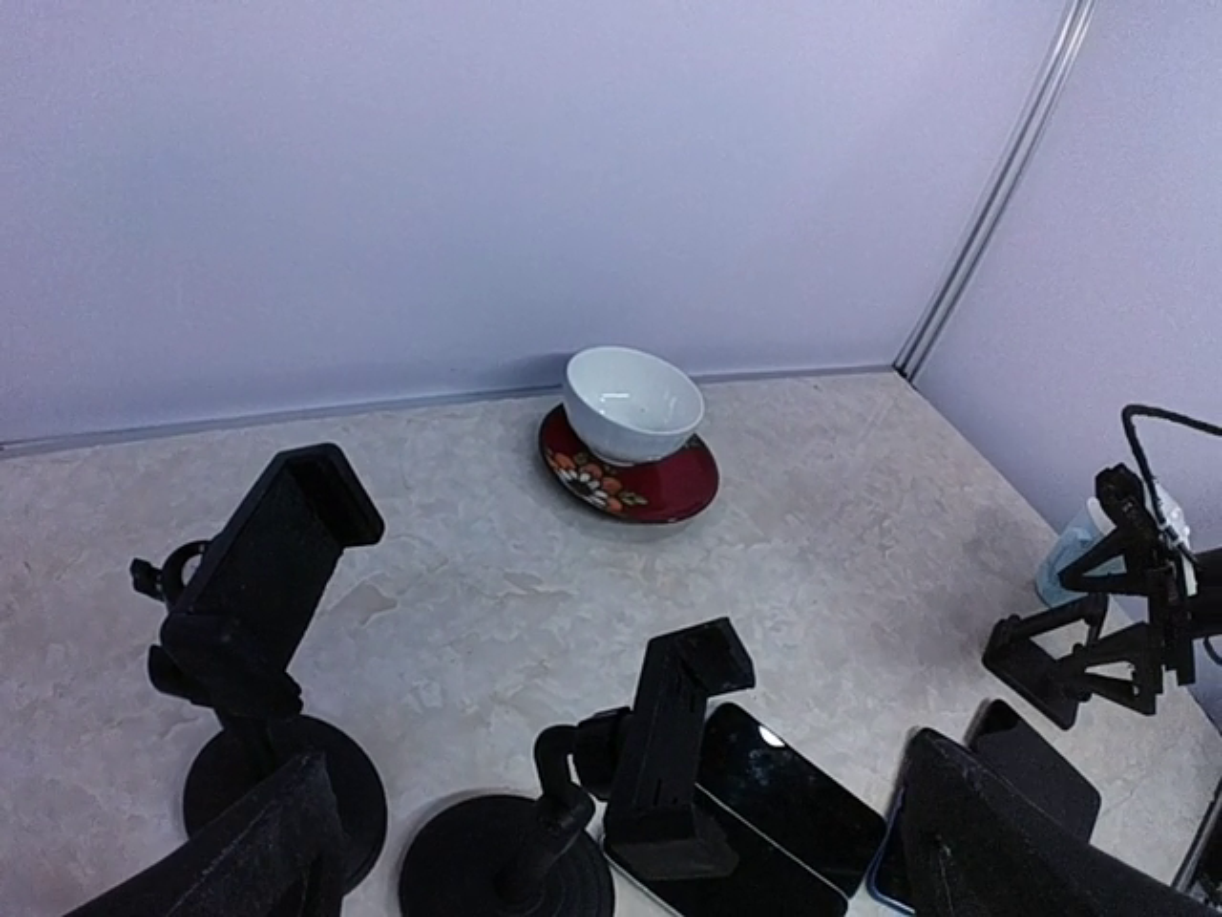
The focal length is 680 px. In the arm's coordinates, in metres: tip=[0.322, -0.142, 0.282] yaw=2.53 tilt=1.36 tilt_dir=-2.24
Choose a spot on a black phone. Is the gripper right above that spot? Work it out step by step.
Black phone: pixel (753, 772)
Spot straight below the gripper: below the image
Offset right in the image ≈ 0.160 m
Offset up in the image ≈ 0.136 m
Image right, in the arm's axes = (cos(yaw), sin(yaw)) = (cos(2.53), sin(2.53)) = (-0.819, 0.574)
Image up, in the arm's axes = (-sin(yaw), cos(yaw)) = (-0.574, -0.819)
Move = offset right · image right + offset up · image up = 0.160 · (-0.819, 0.574) + 0.136 · (-0.574, -0.819) = (-0.209, -0.020) m
Target = tip + move = (0.322, -0.142) + (-0.209, -0.020) = (0.113, -0.162) m
Distance to move = √((-0.209)² + (-0.020)²) = 0.210 m
Lined up (within 0.02 m)? 0.210 ≥ 0.02, so no
